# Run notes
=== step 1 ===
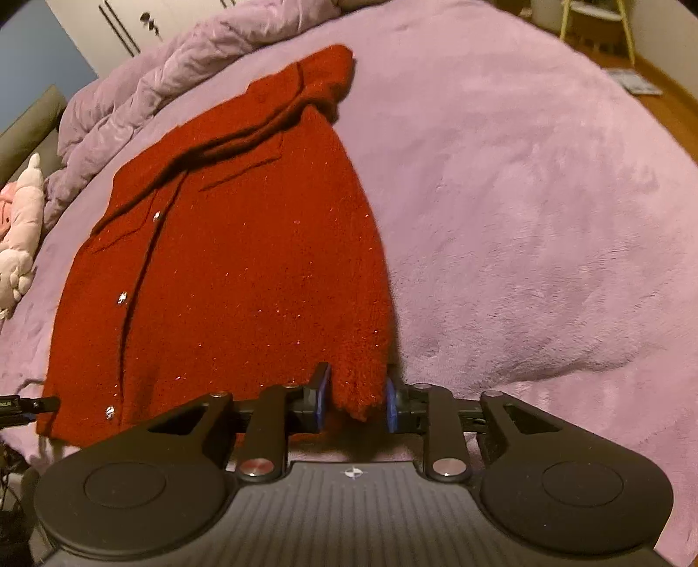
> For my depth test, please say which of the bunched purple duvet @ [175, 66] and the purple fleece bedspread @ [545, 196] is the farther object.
bunched purple duvet
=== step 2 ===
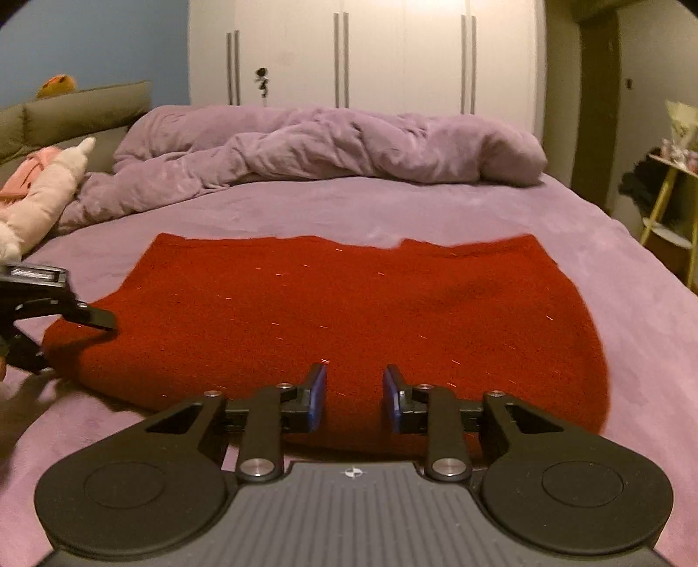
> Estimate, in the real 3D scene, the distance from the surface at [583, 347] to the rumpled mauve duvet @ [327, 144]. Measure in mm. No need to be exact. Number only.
799
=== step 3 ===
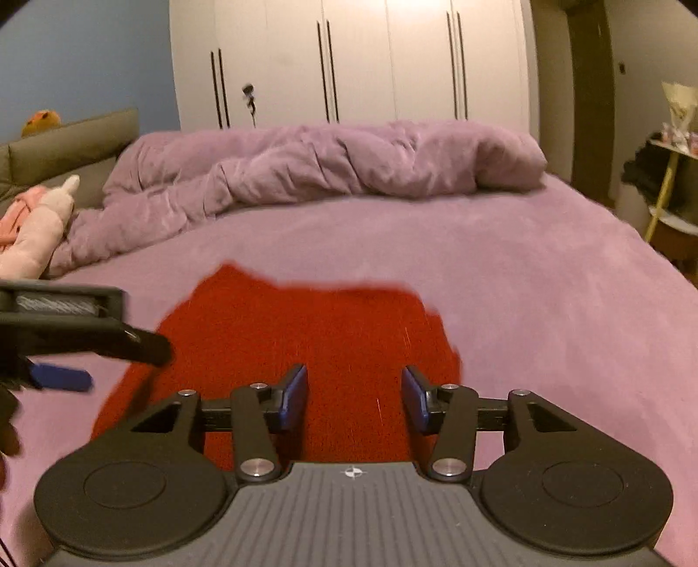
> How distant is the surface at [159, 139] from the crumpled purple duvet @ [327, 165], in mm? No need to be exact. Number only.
922
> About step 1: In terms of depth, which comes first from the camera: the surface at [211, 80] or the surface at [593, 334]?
surface at [593, 334]
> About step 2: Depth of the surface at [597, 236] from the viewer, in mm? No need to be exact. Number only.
470
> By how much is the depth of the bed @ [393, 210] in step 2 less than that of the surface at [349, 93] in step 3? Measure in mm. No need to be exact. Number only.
1164
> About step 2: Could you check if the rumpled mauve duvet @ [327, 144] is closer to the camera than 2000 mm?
Yes.
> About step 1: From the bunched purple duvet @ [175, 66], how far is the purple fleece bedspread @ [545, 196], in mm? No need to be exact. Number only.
1125
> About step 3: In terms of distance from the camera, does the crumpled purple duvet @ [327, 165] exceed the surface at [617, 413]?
Yes.
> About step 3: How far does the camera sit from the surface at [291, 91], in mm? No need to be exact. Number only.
1779
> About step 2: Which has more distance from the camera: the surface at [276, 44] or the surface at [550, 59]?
surface at [550, 59]
